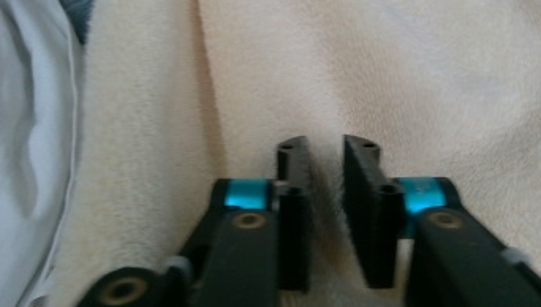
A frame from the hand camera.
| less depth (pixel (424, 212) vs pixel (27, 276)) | pixel (424, 212) |
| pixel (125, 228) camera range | 81 mm |
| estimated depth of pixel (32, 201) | 186 mm |
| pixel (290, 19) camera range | 169 mm |
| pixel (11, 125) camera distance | 193 mm |
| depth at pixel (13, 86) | 203 mm |
